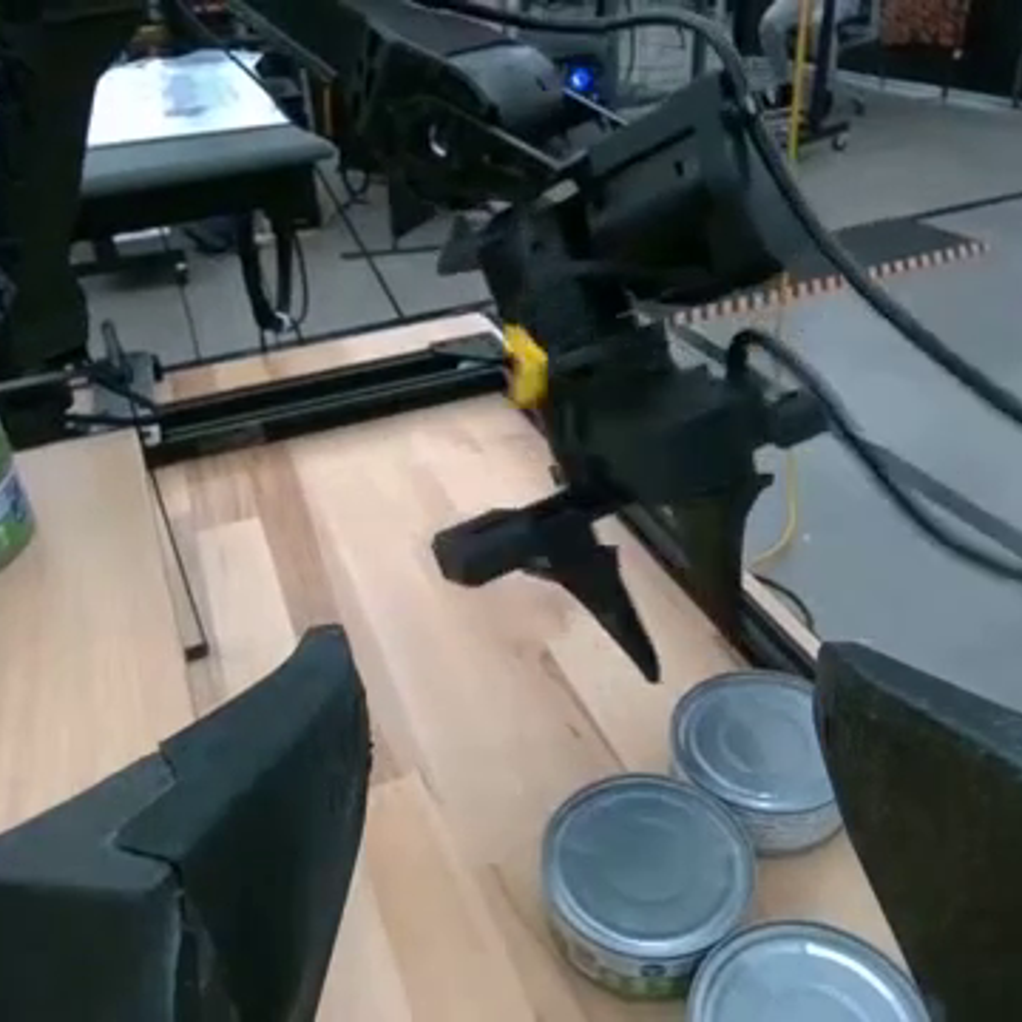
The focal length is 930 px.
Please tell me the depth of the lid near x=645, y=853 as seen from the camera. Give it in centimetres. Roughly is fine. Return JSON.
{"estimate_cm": 38}
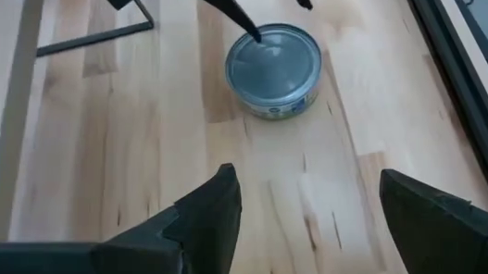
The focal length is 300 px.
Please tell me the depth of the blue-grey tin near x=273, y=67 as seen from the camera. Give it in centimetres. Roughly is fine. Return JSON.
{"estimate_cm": 25}
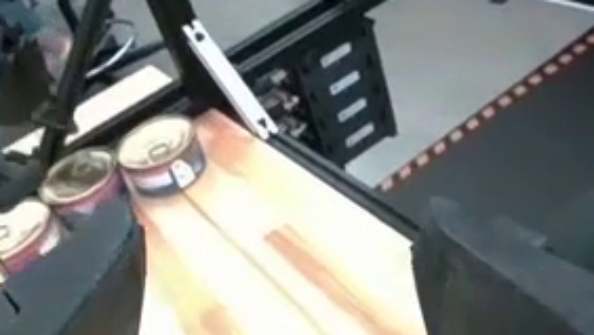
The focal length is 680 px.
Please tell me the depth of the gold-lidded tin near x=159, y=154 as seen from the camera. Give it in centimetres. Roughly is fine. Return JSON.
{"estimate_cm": 68}
